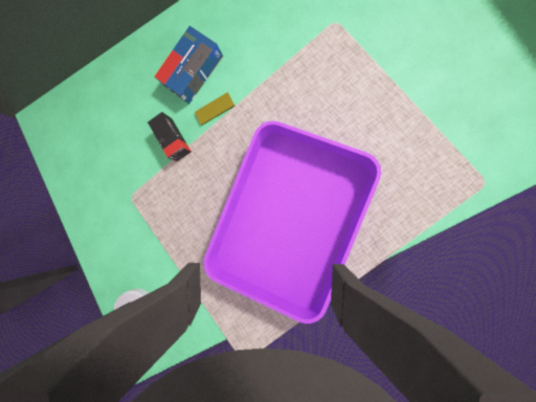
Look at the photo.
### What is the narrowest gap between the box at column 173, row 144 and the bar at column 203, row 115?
2.0 inches

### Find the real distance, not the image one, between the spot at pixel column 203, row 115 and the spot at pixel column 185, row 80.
3.1 inches

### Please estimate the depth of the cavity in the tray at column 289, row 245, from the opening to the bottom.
2.1 inches

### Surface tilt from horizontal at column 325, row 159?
0 degrees

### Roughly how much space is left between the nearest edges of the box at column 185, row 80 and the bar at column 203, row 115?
1.0 inches

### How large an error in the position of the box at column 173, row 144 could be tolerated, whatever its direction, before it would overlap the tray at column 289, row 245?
5.4 inches

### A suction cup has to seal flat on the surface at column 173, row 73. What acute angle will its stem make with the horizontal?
90 degrees

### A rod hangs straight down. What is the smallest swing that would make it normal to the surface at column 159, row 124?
0 degrees

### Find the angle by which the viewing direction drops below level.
81 degrees

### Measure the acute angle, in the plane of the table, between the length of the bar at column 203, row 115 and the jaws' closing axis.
28 degrees

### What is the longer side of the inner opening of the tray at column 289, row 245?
12.4 inches

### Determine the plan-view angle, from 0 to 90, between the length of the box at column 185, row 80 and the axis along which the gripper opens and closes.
53 degrees

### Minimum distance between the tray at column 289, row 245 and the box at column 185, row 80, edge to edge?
7.4 inches

